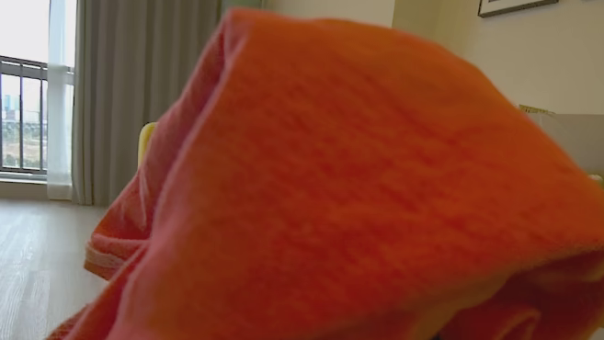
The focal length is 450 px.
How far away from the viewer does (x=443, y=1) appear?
232.5 cm

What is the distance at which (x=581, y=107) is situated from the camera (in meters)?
1.589

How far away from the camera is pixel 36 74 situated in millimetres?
3515

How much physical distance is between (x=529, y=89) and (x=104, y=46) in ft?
9.519

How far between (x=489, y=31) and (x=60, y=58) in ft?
9.611

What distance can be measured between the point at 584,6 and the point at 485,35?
485 millimetres

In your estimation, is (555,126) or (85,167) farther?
(85,167)

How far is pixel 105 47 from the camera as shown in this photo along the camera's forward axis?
3.525 m

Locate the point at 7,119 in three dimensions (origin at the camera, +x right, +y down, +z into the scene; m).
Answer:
(-2.002, -0.336, 3.490)

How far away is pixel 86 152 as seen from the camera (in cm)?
353.0

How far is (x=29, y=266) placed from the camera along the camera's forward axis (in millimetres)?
2049

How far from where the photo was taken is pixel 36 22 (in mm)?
3482

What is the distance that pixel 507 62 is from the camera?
1931mm

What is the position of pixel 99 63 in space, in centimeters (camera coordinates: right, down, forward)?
(-139.3, -72.8, 352.1)

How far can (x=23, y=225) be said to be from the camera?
2.701m

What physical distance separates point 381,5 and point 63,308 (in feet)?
6.268

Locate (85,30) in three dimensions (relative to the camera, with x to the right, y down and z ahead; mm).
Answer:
(-1451, -936, 3458)

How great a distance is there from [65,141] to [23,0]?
95.4 centimetres

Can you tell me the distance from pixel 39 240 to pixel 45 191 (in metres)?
1.142
